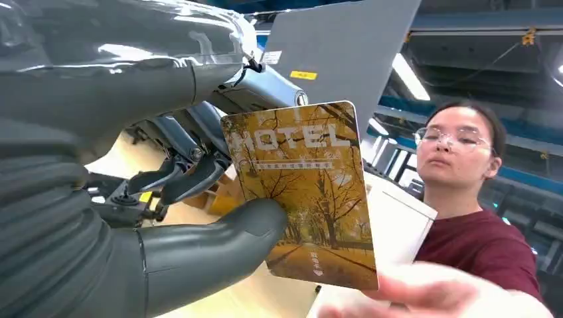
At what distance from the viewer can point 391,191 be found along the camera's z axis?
0.391 metres
